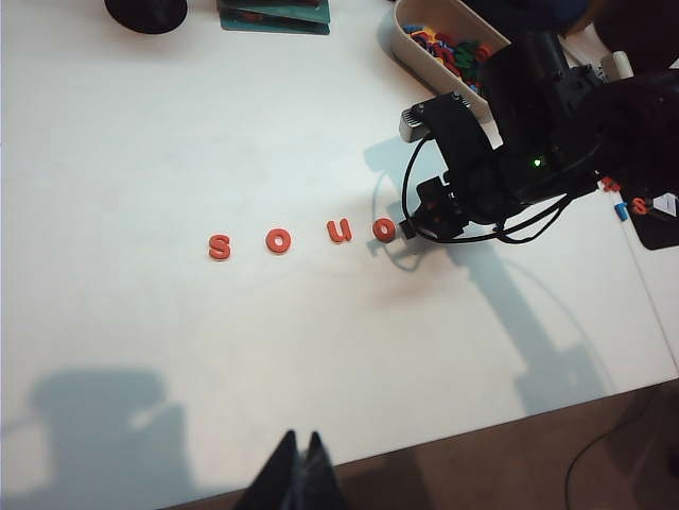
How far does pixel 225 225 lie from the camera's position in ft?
1.548

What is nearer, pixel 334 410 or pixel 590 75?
pixel 590 75

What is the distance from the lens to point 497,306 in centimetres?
53.3

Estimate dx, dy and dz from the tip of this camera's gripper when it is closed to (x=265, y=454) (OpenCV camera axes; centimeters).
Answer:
(-6.2, 13.1, 31.8)

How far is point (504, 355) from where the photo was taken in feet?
1.688

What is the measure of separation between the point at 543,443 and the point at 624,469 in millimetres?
264

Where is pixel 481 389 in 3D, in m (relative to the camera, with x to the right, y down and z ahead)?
(0.135, 0.136, 0.493)

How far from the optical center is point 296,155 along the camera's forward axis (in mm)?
523

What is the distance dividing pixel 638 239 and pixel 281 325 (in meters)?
0.483

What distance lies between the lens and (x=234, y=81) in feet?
1.743

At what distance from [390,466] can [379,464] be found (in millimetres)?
30

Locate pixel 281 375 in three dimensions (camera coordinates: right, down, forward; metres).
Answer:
(-0.061, 0.108, 0.439)

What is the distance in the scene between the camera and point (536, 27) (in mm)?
639

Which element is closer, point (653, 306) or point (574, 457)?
point (653, 306)

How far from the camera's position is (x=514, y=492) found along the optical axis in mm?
1222

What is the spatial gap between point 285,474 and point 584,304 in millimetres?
565

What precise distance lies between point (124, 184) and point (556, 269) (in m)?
0.481

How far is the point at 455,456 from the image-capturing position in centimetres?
120.9

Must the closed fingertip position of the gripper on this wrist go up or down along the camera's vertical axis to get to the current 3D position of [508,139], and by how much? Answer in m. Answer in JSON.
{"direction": "up", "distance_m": 0.126}

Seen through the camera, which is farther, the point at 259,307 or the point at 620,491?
the point at 620,491

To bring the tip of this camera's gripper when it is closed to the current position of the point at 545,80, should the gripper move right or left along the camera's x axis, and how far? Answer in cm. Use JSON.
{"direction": "right", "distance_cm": 14.6}

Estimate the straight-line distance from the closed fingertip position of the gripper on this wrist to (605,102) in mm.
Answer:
305

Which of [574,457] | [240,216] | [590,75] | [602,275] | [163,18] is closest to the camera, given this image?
[590,75]

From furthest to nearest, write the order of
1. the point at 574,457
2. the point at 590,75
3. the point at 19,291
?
the point at 574,457 → the point at 19,291 → the point at 590,75

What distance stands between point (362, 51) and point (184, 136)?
252 millimetres

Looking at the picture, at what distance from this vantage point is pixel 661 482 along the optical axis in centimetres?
135.6

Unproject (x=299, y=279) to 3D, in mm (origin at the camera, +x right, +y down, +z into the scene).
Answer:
(-48, 23, 475)
